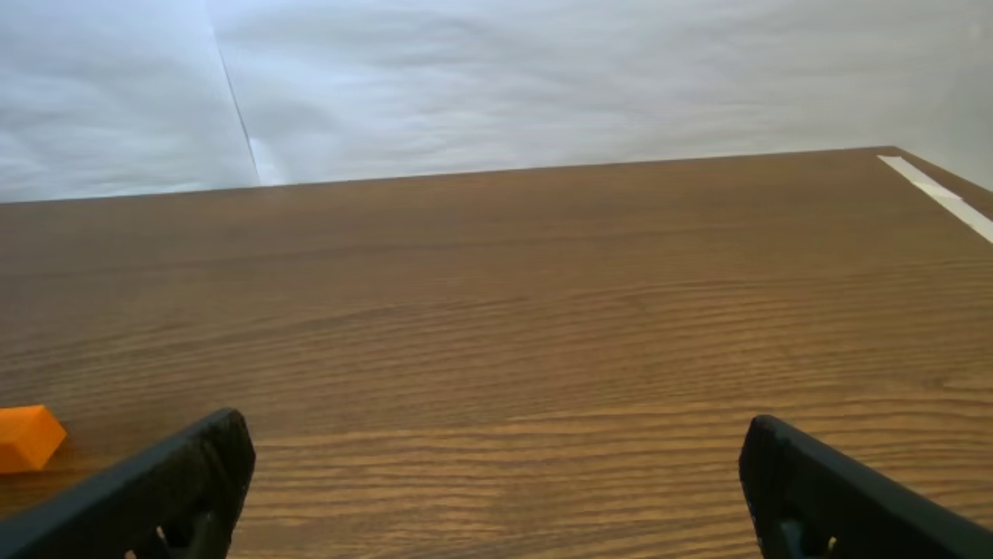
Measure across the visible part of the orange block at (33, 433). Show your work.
Real size ≈ 3.7 cm
Edges: (33, 406), (33, 471)
Size in the image = 471 - 406 = 65 px
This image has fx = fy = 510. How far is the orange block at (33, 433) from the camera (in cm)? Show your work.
Depth = focal length * real size / size in the image = 510 * 3.7 / 65 = 29.0 cm
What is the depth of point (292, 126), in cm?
57.6
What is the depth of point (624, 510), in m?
0.257
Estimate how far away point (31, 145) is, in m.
0.567
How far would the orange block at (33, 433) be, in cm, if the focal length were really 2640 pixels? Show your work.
Depth = focal length * real size / size in the image = 2640 * 3.7 / 65 = 150.3 cm
